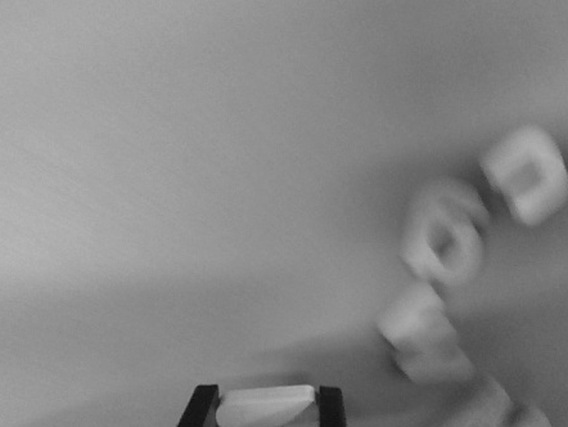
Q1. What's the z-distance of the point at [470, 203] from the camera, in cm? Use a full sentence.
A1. From the look of it, the point at [470, 203] is 18.2 centimeters from the camera.

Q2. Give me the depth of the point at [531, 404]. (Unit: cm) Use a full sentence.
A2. The point at [531, 404] is at a depth of 19.0 centimeters.

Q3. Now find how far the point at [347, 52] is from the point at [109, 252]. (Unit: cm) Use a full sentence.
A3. The distance separating the point at [109, 252] and the point at [347, 52] is roughly 11.8 centimeters.

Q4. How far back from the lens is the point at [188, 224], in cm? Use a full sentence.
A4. In camera coordinates, the point at [188, 224] has a depth of 19.2 centimeters.

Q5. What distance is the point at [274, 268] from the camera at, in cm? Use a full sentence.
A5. The point at [274, 268] lies at roughly 19.2 centimeters from the camera.

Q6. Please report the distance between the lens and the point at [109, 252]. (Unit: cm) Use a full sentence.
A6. The z-distance from the camera to the point at [109, 252] is 19.3 centimeters.

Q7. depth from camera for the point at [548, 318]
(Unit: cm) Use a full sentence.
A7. The photo places the point at [548, 318] at a depth of 18.9 centimeters.

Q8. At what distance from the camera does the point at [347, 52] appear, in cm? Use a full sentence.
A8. The range from the camera to the point at [347, 52] is 18.9 centimeters.

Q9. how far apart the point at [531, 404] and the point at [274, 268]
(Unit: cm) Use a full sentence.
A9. Measured point to point, the point at [531, 404] and the point at [274, 268] are 11.6 centimeters apart.

